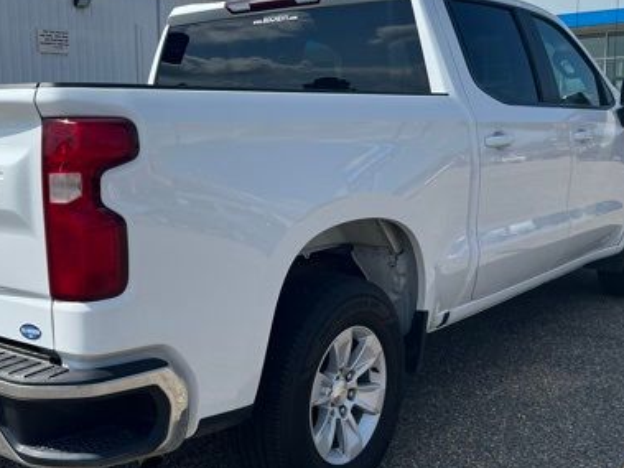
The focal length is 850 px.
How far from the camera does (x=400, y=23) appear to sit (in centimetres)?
396

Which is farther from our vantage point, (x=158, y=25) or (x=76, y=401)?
(x=158, y=25)

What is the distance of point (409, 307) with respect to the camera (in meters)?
3.71

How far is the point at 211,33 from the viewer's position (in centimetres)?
450

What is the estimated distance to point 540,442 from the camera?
12.6 feet

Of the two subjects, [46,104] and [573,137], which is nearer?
[46,104]

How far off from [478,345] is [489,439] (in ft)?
4.67

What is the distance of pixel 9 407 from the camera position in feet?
7.40

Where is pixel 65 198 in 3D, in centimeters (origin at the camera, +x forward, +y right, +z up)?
(219, -65, 9)

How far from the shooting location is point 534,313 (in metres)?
5.99

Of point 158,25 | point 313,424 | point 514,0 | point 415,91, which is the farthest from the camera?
point 158,25

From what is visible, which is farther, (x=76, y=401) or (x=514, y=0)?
(x=514, y=0)

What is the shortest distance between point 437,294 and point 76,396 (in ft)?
6.35

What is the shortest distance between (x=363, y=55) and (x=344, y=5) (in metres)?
0.26

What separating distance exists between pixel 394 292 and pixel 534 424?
0.96 meters

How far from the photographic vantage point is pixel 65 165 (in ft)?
7.14

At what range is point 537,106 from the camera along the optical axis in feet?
14.8

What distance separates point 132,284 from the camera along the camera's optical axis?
229cm

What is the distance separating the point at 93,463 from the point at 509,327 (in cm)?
387

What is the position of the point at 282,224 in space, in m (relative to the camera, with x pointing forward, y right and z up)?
(2.74, -0.10, 0.03)

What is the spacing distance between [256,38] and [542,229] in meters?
1.79

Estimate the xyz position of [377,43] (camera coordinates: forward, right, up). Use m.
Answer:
(4.02, 0.30, 0.89)

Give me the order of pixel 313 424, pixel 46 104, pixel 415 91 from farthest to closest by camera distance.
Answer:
pixel 415 91, pixel 313 424, pixel 46 104
